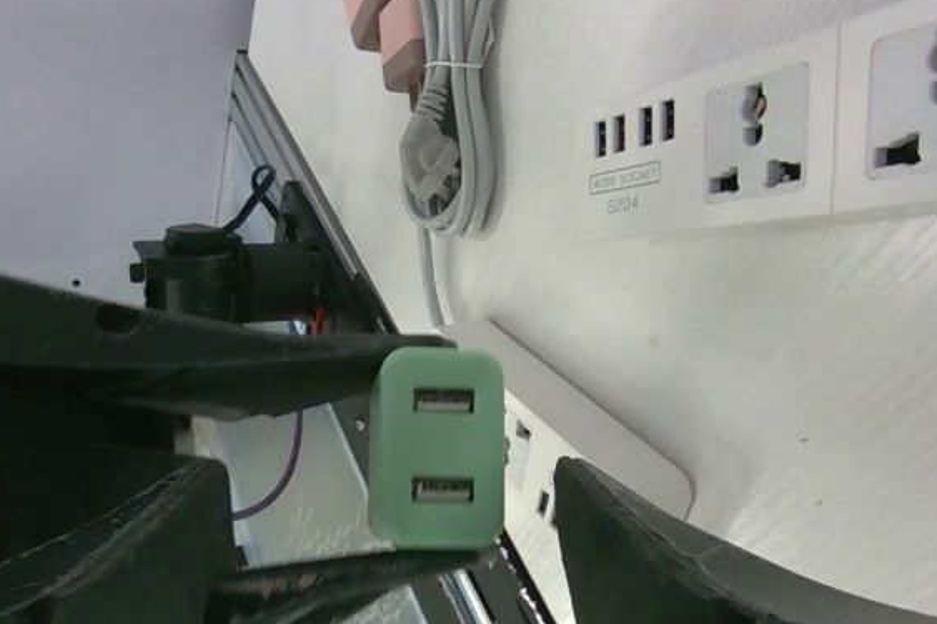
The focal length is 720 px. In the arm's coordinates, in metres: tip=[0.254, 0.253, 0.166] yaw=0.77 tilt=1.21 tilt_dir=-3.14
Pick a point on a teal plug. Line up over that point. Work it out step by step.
Teal plug: pixel (438, 395)
Spot straight below the gripper: (384, 471)
Offset right in the image ≈ 0.008 m
Offset up in the image ≈ 0.016 m
Image right, in the arm's axes = (cos(yaw), sin(yaw)) = (cos(0.77), sin(0.77)) = (0.718, 0.696)
Image up, in the arm's axes = (-sin(yaw), cos(yaw)) = (-0.696, 0.718)
Move = offset right · image right + offset up · image up = 0.008 · (0.718, 0.696) + 0.016 · (-0.696, 0.718) = (-0.005, 0.017) m
Goal = tip + move = (0.254, 0.253) + (-0.005, 0.017) = (0.249, 0.270) m
Distance to move = √((-0.005)² + 0.017²) = 0.018 m
Lined up before moving (within 0.02 m)? 0.018 < 0.02, so yes
